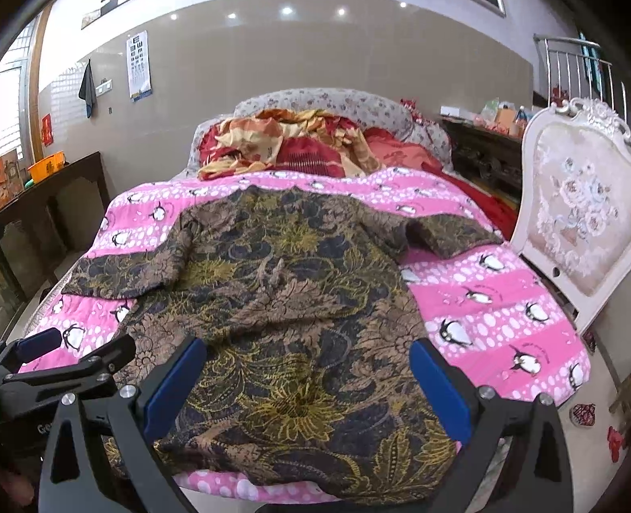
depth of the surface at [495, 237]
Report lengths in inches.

16.7 in

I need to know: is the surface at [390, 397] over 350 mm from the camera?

Nope

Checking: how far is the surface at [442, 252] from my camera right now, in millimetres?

405 mm

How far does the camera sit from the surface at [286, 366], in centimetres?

23.5 cm

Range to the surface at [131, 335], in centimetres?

25.5 cm

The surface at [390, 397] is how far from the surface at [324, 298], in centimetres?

16.8 cm

